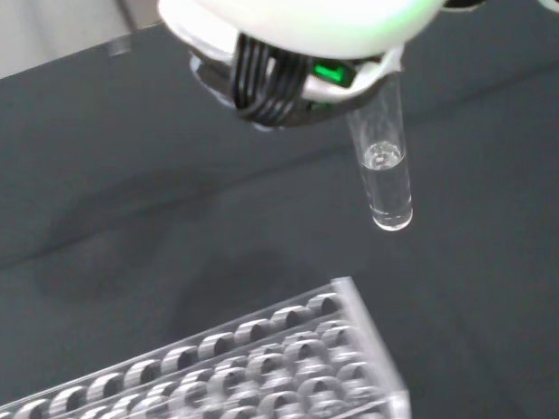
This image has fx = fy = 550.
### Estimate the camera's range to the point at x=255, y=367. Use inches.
15 in, roughly.

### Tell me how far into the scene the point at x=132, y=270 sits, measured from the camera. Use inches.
Roughly 19 in from the viewpoint.

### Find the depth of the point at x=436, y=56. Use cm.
It's about 59 cm away.

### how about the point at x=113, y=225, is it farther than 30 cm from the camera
Yep

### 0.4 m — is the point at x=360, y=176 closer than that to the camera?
Nope

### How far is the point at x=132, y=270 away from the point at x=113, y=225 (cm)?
Straight line: 6 cm.

